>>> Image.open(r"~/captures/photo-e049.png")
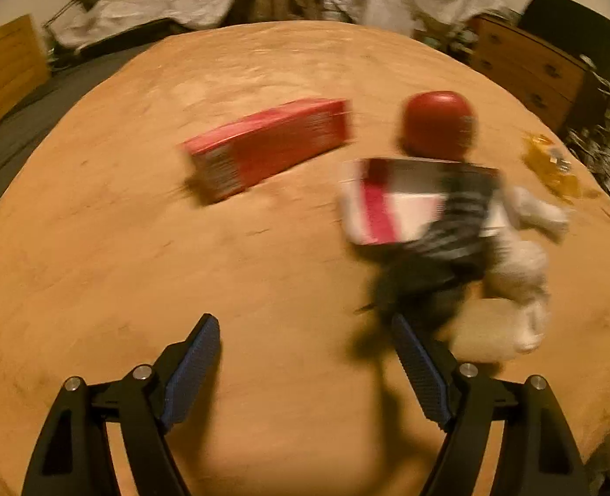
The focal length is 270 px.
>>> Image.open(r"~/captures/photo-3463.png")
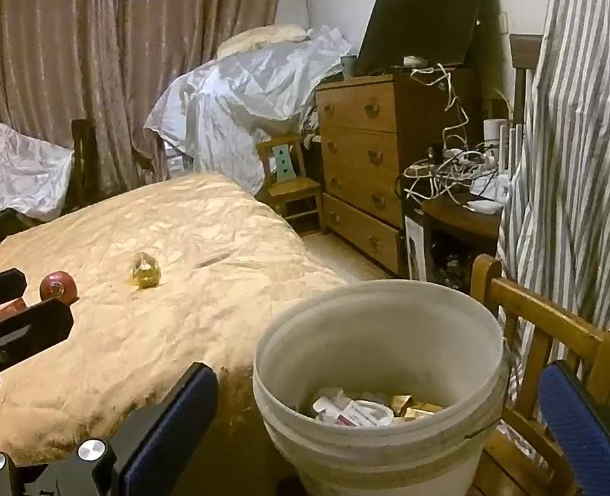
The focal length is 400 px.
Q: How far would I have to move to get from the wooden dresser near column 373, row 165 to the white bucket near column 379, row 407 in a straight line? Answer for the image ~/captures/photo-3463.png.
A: Somewhere around 49 inches.
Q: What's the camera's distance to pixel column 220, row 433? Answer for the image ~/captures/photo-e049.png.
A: About 4 inches from the camera.
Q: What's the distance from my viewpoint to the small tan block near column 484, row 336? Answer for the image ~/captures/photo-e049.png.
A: About 4 inches.
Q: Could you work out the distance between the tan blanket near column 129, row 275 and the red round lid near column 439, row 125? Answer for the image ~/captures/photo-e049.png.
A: Best guess: 10 inches.
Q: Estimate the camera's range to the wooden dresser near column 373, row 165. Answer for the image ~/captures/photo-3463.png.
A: Depth: 62 inches.
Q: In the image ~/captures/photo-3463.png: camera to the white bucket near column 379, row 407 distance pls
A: It's 18 inches away.
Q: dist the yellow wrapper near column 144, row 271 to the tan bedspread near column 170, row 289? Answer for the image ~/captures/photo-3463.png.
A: Estimated: 3 inches.
